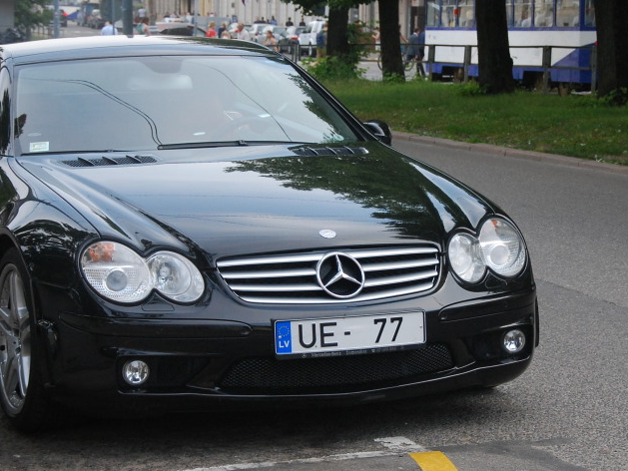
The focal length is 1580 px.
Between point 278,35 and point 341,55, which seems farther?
point 278,35

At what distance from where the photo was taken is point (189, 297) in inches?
212

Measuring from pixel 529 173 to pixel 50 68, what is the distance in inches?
414

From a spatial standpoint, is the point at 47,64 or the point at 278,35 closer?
the point at 47,64

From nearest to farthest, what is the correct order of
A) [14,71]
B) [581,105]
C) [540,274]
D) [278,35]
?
1. [14,71]
2. [540,274]
3. [581,105]
4. [278,35]

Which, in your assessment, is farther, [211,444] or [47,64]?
[47,64]

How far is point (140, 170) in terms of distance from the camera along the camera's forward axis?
622cm

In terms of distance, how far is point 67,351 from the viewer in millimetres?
5453

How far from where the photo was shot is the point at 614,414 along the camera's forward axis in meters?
6.05

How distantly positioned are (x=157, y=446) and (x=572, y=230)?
6.69 meters

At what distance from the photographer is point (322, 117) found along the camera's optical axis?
7.19m

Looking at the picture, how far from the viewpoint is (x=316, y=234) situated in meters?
5.55

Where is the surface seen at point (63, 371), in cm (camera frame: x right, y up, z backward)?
(-86, -47, -548)

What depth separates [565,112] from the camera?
22977 mm

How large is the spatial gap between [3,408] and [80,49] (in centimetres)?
195

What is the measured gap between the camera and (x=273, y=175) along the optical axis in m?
6.19

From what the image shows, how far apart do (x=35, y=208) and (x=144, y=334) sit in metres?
0.82

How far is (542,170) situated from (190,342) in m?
12.5

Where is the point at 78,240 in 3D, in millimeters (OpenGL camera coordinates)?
(-815, -19, -5528)

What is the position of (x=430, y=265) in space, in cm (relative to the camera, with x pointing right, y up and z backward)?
(42, -11, -565)

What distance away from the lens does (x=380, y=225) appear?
5702mm

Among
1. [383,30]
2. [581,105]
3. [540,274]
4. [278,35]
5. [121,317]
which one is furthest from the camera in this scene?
[278,35]

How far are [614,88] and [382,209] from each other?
1933 centimetres
